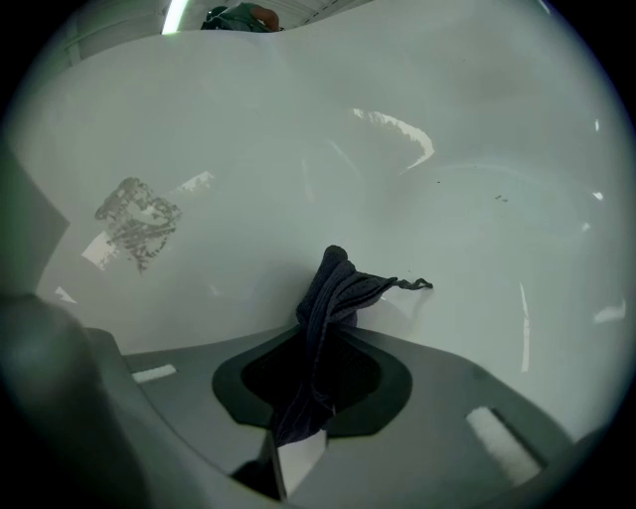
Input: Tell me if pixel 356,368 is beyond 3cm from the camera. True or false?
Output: true
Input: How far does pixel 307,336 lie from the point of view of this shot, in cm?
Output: Around 9.2cm.
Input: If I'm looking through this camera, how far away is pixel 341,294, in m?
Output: Approximately 0.100m.
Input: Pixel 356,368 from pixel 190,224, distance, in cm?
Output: Roughly 14.6cm in a straight line.
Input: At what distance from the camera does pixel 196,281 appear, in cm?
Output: I'd estimate 9.4cm.
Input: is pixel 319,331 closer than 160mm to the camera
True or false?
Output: true
